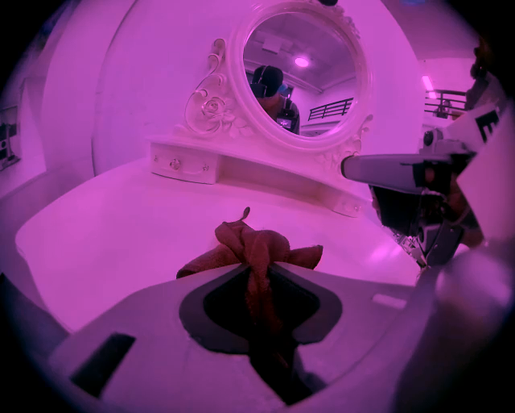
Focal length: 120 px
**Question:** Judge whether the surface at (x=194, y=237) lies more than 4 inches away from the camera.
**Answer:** yep

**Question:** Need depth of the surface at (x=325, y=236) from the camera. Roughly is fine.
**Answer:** 10 inches

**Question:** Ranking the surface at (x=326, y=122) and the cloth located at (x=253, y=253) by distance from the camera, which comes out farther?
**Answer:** the surface at (x=326, y=122)

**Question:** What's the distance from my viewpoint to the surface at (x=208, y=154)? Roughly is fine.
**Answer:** 10 inches

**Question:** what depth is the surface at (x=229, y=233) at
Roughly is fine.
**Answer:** 5 inches

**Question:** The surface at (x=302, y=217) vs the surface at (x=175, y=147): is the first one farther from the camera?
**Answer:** yep

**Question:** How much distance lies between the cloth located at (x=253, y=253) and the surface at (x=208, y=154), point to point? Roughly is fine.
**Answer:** 9 inches

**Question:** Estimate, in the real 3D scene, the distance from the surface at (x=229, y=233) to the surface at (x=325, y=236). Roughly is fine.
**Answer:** 9 inches

